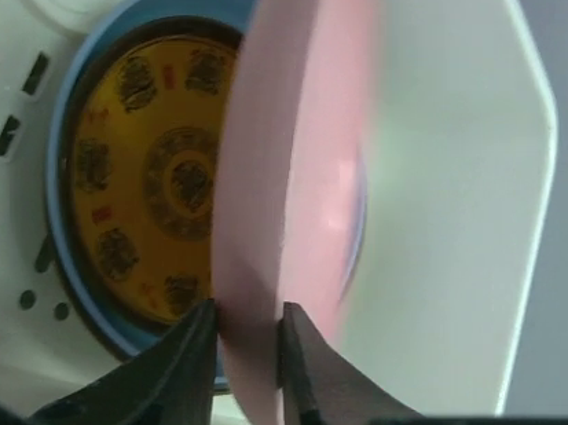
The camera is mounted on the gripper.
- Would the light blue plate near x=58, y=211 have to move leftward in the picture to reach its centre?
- No
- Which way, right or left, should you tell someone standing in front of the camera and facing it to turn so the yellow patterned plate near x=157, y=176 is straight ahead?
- Right
